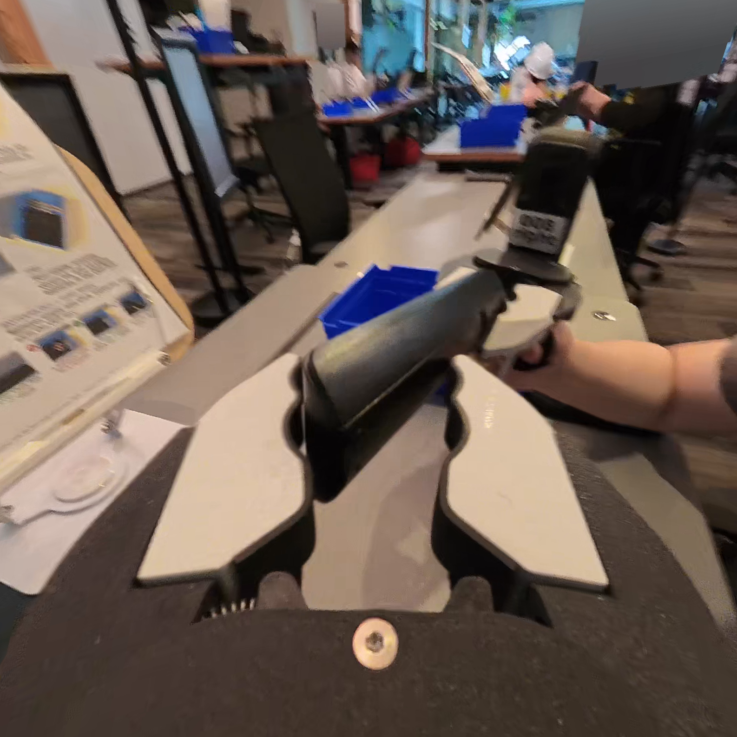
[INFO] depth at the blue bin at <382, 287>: 710 mm
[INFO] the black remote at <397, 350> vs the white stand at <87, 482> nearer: the black remote
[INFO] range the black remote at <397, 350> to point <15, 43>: 3199 mm
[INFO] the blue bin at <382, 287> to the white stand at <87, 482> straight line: 528 mm
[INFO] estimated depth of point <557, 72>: 3518 mm
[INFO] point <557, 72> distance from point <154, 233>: 4044 mm
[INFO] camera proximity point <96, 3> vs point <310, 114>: point <310, 114>
